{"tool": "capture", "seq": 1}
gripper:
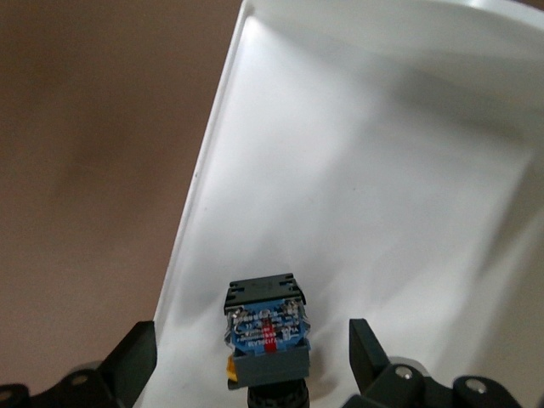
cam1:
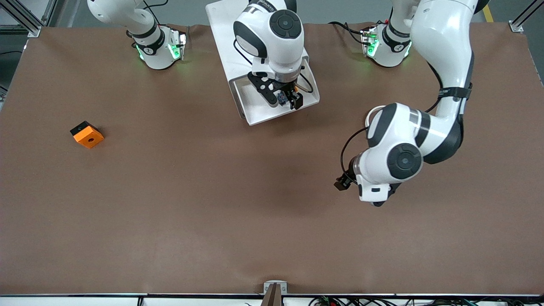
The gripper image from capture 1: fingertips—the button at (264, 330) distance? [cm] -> 1.4 cm.
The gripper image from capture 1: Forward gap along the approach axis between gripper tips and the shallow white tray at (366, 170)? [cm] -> 1.8 cm.
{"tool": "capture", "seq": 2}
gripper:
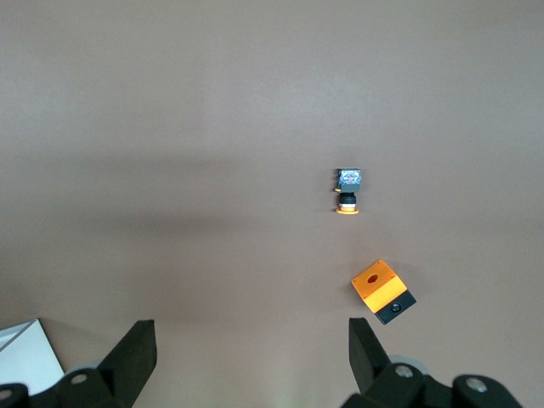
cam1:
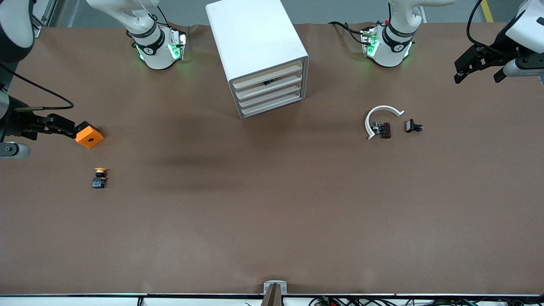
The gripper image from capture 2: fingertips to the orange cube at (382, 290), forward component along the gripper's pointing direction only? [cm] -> 37.8 cm.
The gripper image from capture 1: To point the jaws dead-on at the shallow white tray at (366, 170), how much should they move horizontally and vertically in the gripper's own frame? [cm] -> Right: 5.9 cm; up: 7.7 cm.
